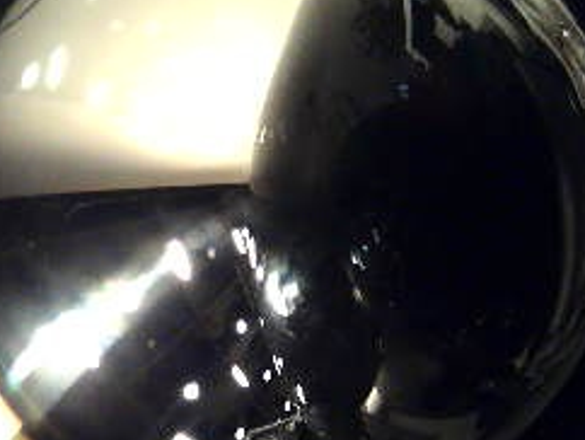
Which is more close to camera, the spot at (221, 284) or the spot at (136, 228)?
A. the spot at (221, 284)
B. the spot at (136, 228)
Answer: B
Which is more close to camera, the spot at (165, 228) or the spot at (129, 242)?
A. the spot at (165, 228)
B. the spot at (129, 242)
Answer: B
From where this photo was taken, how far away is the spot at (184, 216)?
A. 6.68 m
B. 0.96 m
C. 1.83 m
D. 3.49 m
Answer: D
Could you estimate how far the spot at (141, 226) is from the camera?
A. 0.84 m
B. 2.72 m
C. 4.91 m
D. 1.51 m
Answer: B
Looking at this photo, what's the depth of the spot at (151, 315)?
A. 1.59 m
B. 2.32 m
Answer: B
